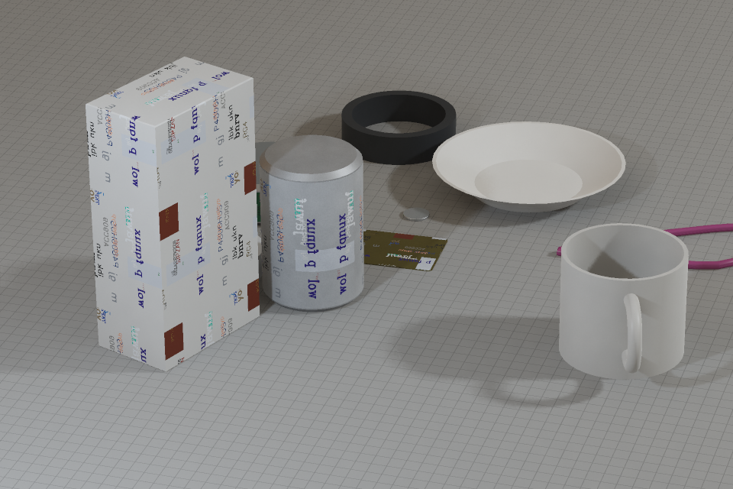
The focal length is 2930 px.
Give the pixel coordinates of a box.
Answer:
(174, 211)

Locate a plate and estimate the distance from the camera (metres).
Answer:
(528, 165), 2.317 metres

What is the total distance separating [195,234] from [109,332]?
0.100m

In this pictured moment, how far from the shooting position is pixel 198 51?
8.327 feet

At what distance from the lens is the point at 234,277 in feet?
6.776

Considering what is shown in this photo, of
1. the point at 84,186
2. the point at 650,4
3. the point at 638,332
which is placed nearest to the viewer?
the point at 638,332

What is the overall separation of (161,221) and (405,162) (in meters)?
0.391

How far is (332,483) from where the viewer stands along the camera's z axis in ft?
6.229

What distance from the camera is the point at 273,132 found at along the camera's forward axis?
2.386 meters

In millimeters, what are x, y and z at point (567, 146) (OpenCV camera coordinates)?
(160, -78, 2327)

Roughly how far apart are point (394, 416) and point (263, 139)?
0.460 m

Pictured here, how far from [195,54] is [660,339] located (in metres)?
0.668

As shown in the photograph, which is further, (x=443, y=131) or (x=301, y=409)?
(x=443, y=131)

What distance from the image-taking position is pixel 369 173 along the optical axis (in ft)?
7.600

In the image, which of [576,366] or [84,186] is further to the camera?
[84,186]

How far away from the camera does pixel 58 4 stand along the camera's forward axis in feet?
8.654

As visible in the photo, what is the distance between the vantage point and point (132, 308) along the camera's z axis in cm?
202.8

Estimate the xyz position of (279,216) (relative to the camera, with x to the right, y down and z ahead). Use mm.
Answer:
(-62, -20, 2078)

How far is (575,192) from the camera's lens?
2.273 metres
